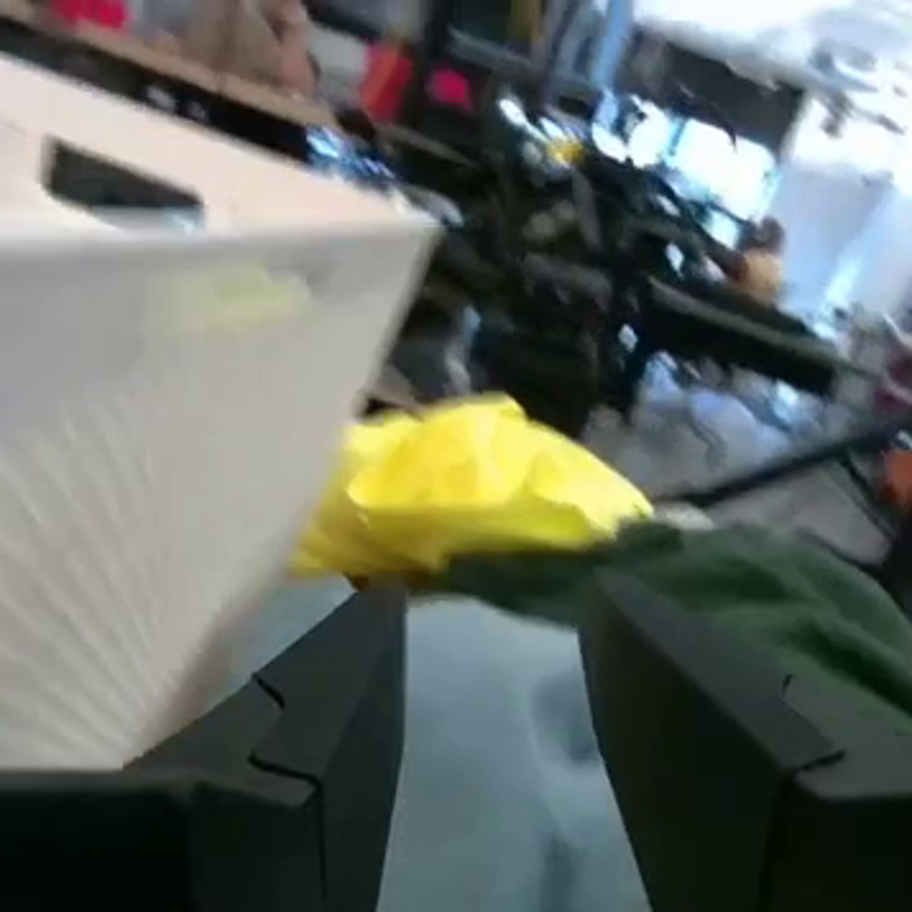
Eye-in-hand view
tool tip to the blue fabric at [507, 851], in tool frame
Report lengths in m.
Right: 0.012 metres / down: 0.098 metres / forward: 0.058 metres.
Determine if the dark green cloth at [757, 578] is positioned left of the end effector. (yes/no)
No.
Robot self-check: advance 0.1 metres in gripper direction; still short of the dark green cloth? (yes/no)
Yes.
